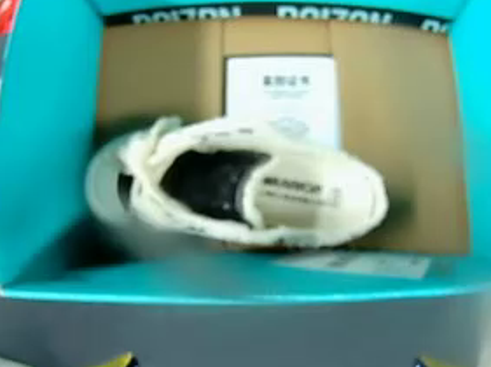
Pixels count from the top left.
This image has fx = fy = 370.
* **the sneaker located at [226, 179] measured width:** 8.3 centimetres
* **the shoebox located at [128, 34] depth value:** 33.7 centimetres
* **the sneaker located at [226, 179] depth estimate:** 26.9 centimetres
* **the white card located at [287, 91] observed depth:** 34.6 centimetres
